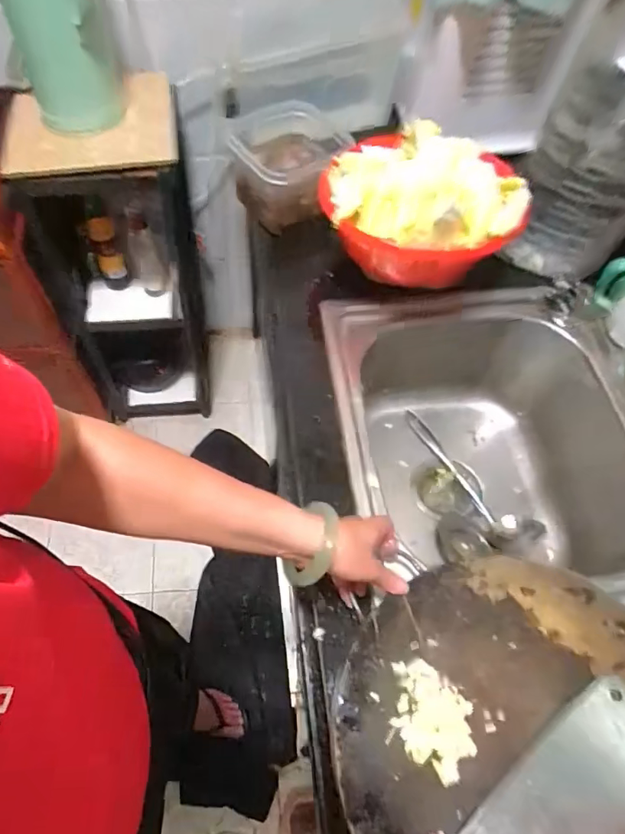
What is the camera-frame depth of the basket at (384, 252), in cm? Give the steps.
Edge pixels: (319, 209), (530, 209)
Real size across the view ≈ 27.9 cm
Size in pixels = 530 - 319 = 211 px
Focal length ≈ 480 px
Depth = focal length * real size / size in pixels = 480 * 27.9 / 211 = 63.5 cm
